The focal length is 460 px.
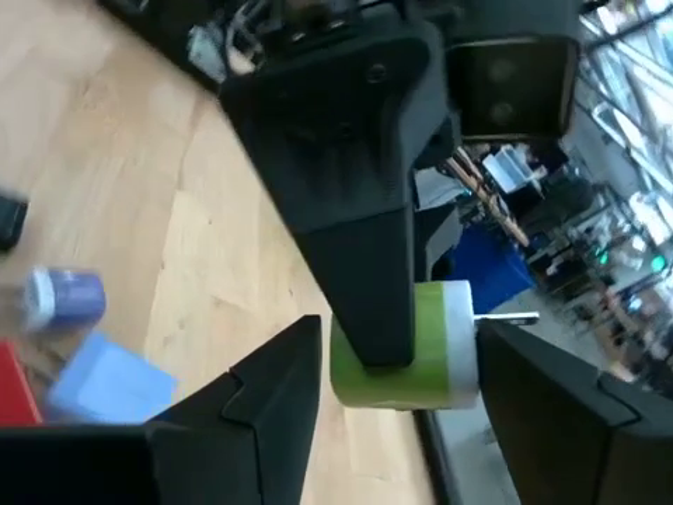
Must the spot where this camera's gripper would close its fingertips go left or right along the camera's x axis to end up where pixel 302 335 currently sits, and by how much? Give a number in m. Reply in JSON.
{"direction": "left", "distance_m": 0.021}

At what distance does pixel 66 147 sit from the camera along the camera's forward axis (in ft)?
1.109

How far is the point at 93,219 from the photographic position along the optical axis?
0.318m

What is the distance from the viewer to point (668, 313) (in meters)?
4.209

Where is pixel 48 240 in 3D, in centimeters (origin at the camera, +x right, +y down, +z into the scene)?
(-17.7, -0.7, 28.4)

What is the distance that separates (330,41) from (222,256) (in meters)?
0.311

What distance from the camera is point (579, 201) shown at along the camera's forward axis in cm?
445.5

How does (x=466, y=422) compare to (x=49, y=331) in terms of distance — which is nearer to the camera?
(x=49, y=331)

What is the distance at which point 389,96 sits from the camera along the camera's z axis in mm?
110

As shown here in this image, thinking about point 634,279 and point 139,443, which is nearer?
point 139,443

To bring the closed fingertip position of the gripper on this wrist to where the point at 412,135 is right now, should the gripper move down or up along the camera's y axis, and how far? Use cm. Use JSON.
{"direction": "up", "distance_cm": 4.8}

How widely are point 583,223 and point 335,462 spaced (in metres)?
5.014

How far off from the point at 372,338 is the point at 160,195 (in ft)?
1.099

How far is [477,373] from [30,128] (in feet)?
1.156

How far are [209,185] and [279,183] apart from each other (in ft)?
1.169

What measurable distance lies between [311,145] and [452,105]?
2.97 inches

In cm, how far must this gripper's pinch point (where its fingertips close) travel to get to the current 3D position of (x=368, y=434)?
33.3

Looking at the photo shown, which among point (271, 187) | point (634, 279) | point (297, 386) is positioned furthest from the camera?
point (634, 279)

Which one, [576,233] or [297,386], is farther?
[576,233]

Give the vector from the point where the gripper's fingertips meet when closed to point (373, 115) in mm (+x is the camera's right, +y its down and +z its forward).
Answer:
(-5, -53, 5)

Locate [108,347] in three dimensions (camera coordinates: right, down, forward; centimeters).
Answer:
(-12.0, 5.0, 24.1)

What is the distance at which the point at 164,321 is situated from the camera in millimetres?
313

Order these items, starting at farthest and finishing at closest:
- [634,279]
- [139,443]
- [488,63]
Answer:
1. [634,279]
2. [488,63]
3. [139,443]

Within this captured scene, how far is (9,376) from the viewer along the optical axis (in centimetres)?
20.0

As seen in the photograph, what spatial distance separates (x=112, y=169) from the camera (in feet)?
1.186

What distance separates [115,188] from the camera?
13.80 inches

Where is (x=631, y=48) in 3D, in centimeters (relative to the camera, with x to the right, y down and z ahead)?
(290.6, -201.2, 433.3)
